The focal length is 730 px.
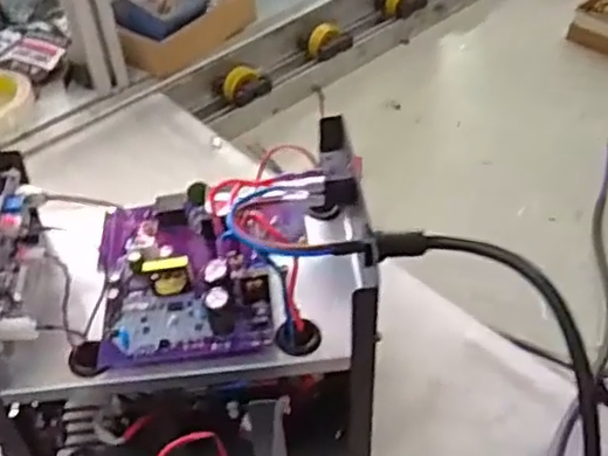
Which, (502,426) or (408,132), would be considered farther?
(408,132)

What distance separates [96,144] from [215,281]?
416 millimetres

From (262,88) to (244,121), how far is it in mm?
45

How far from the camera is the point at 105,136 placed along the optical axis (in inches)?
30.81

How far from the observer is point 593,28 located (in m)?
0.987

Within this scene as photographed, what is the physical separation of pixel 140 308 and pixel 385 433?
205 millimetres

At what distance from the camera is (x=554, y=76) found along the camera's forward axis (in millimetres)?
987

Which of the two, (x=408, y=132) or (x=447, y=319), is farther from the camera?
(x=408, y=132)

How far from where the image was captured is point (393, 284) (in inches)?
23.44

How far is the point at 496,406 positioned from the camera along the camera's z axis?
514 mm

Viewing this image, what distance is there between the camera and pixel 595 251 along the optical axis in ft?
2.410

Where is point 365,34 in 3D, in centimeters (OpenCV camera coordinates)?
(8.1, -25.7, 97.9)

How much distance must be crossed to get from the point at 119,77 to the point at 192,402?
0.463 meters

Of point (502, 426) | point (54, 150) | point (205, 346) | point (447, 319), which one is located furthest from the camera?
point (54, 150)

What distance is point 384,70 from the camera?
96.4cm

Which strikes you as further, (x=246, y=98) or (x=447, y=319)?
(x=246, y=98)

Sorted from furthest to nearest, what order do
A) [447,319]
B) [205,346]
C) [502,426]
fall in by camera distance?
[447,319]
[502,426]
[205,346]

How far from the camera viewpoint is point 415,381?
0.541 metres

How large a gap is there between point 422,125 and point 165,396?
20.58 inches

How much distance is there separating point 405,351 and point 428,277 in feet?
0.459

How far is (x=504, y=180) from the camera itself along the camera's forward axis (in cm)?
81.3

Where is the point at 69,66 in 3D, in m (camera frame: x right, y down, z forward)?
(-0.270, -0.186, 0.832)

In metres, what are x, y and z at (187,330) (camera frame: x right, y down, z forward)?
(-0.067, 0.059, 0.418)
